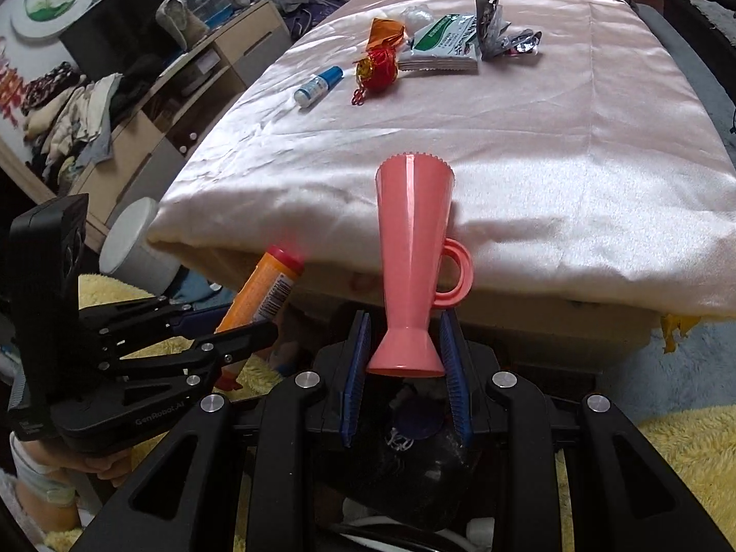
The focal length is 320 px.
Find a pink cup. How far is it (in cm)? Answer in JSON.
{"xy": [415, 184], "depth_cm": 12.4}
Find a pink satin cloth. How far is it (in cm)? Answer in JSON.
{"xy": [598, 184], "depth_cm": 12.8}
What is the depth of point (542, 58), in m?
0.204
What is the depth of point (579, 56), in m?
0.193
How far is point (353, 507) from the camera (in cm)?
35.8
